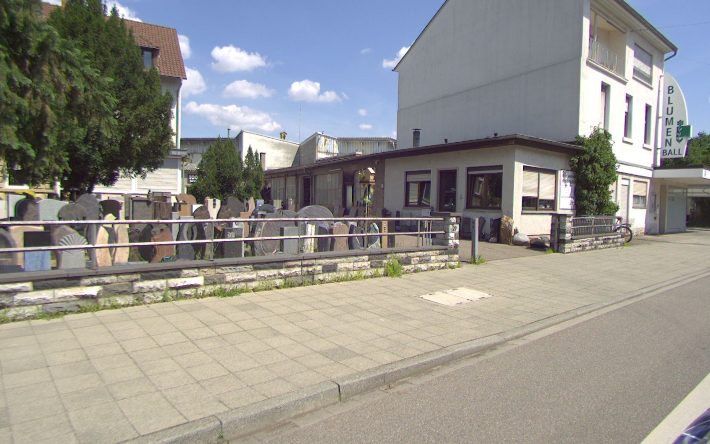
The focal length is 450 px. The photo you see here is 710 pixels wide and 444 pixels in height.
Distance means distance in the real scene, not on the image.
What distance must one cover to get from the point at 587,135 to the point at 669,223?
12934 millimetres

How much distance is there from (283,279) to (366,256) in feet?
5.75

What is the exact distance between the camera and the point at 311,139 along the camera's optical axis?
138 ft

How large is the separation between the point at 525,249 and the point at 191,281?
34.6ft

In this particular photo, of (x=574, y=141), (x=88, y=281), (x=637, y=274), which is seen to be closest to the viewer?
(x=88, y=281)

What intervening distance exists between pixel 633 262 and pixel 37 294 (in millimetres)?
13148

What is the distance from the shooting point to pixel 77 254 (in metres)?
6.32

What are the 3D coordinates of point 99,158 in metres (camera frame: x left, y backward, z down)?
(9.17, -15.63, -2.19)

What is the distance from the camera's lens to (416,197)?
20.0m

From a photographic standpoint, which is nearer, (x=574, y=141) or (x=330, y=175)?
(x=574, y=141)

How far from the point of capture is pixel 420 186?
69.7 ft

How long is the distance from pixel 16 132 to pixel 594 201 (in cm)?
1903

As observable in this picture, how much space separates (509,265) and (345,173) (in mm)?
15098

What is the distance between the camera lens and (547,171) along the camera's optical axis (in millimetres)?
16813

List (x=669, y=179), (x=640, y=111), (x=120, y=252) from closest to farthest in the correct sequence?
(x=120, y=252) → (x=640, y=111) → (x=669, y=179)

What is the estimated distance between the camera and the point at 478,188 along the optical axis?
74.3 feet

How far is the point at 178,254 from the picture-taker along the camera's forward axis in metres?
6.95

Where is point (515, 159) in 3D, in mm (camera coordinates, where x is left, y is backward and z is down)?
(-5348, -15198, -2001)

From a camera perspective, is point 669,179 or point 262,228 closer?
point 262,228

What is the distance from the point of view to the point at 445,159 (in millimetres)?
17757

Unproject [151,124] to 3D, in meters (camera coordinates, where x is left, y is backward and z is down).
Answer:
(7.28, -15.60, -3.34)

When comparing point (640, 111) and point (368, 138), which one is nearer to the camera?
point (640, 111)

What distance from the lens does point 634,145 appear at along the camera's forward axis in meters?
22.5
